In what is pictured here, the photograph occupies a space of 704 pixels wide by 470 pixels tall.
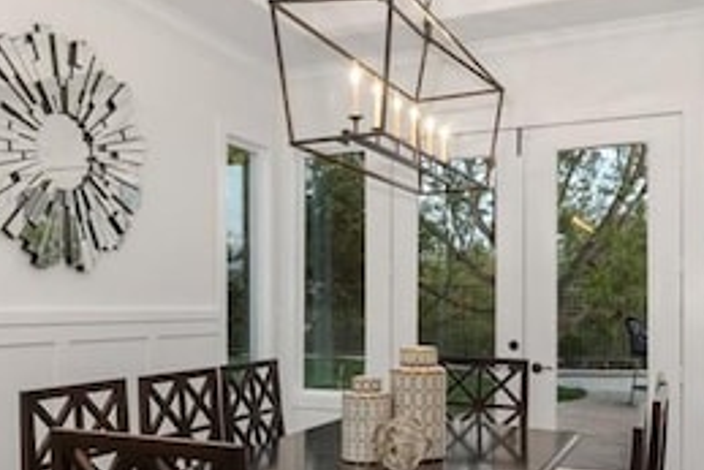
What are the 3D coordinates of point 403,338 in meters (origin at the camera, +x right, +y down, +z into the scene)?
(0.31, 0.65, 4.91)

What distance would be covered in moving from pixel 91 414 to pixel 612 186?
314cm

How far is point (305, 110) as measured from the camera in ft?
17.4

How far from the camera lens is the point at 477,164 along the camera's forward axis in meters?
4.86

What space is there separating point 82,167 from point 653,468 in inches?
107

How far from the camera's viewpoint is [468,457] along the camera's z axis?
2626 millimetres

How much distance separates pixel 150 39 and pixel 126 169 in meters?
0.71

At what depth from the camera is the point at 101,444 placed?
146 centimetres

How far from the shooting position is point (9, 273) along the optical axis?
326 centimetres

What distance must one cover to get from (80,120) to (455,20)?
203 cm

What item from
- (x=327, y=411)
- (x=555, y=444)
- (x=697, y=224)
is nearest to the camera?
(x=555, y=444)

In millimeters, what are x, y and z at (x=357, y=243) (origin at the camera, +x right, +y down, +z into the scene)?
(30, 70, 5125)

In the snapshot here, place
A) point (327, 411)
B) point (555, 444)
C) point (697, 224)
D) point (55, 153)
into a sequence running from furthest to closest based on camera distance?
point (327, 411)
point (697, 224)
point (55, 153)
point (555, 444)

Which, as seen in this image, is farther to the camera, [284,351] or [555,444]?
[284,351]

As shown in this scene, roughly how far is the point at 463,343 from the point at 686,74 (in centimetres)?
189

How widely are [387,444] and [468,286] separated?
2.50m

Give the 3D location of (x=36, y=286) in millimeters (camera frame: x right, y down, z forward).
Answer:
(-1349, 230, 3384)

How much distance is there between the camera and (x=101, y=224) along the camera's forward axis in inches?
147

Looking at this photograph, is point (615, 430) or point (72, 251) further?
point (615, 430)

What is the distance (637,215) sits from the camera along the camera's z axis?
4426mm

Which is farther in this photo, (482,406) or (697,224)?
(697,224)

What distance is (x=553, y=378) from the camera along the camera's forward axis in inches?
178

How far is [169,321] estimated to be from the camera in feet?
13.7
